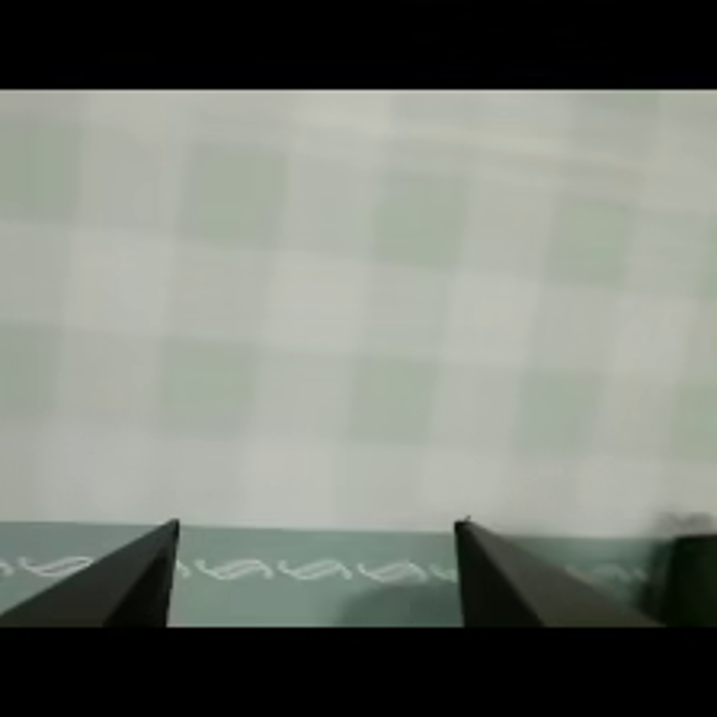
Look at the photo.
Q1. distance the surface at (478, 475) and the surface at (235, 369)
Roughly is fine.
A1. Somewhere around 0.13 metres.

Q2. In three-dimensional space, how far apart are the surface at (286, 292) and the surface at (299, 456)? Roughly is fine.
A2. 0.07 metres or so.

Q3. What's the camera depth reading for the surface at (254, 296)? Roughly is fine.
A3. Its depth is about 0.31 metres.

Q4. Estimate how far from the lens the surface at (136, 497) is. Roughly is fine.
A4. 0.31 metres or so.

